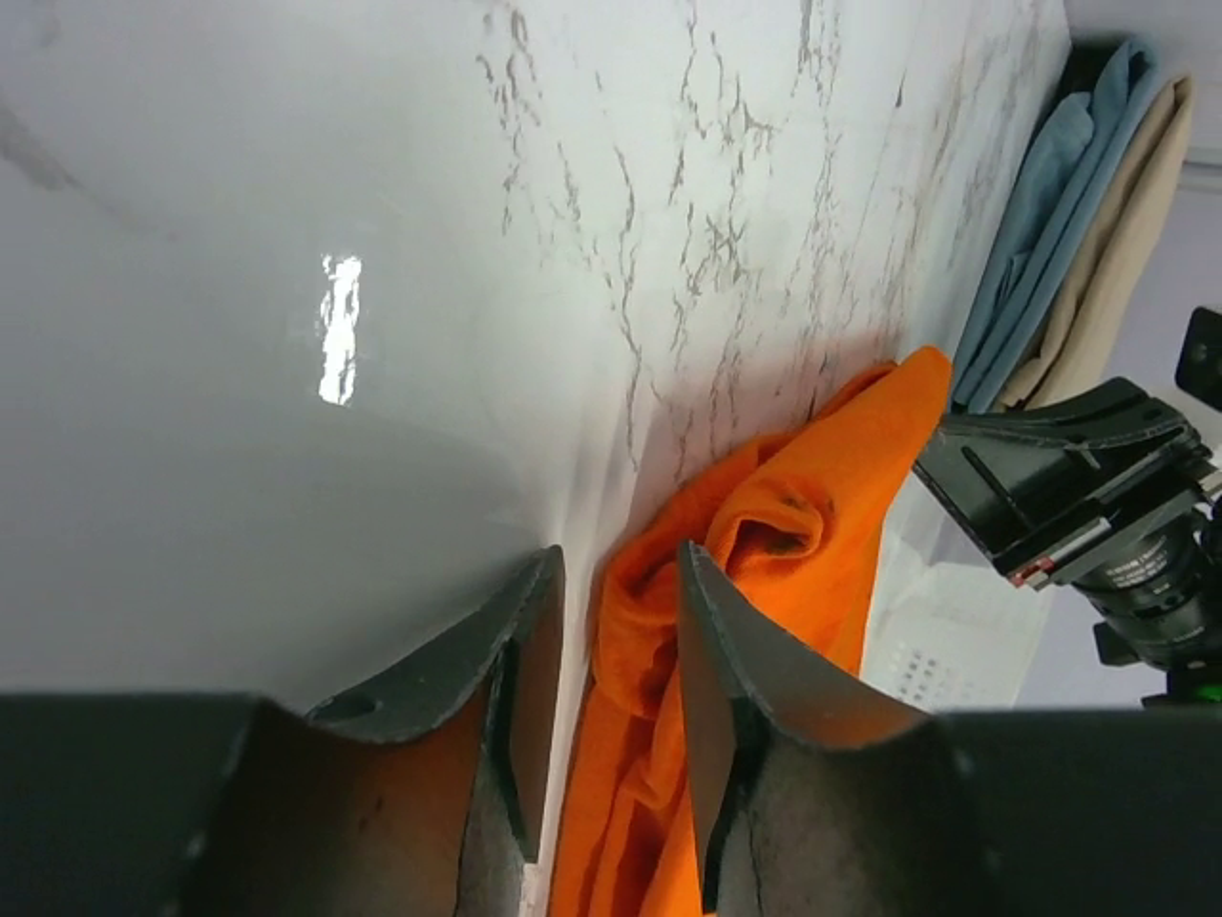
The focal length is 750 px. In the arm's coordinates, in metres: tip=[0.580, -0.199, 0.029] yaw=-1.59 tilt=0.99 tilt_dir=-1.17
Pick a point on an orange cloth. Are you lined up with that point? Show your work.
Orange cloth: pixel (791, 507)
Spot straight below the gripper: (566, 535)
Offset right in the picture ≈ 0.034 m
Offset up in the picture ≈ 0.002 m
Picture right, in the arm's axes = (cos(yaw), sin(yaw)) = (cos(-1.59), sin(-1.59)) = (-0.019, -1.000)
Picture up, in the arm's axes = (-sin(yaw), cos(yaw)) = (1.000, -0.019)
Move = offset right × picture right + offset up × picture up = 0.034 × (-0.019, -1.000) + 0.002 × (1.000, -0.019) = (0.001, -0.034) m
New position = tip + move = (0.580, -0.199) + (0.001, -0.034) = (0.581, -0.233) m
Length of the move = √(0.001² + (-0.034)²) = 0.034 m
Lined up (within 0.02 m)? 0.034 ≥ 0.02, so no
